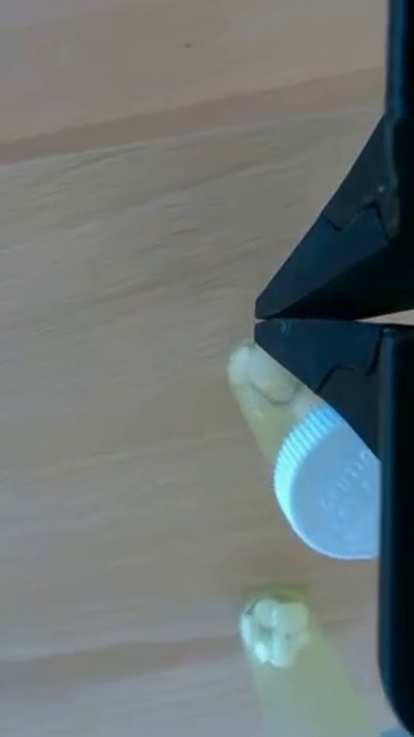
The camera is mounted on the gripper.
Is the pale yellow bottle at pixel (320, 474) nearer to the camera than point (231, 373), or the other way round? The pale yellow bottle at pixel (320, 474)
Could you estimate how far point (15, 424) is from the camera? About 13.6 centimeters
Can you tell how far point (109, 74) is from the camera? About 24.6 centimeters
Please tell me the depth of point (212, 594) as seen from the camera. About 15.9 centimeters
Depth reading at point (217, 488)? About 15.0 centimeters
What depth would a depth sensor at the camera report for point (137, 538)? About 15.0 centimeters
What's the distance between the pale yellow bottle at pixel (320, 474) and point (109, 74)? About 23.1 centimeters
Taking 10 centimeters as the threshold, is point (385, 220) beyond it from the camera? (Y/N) N
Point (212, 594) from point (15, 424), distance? About 7.9 centimeters
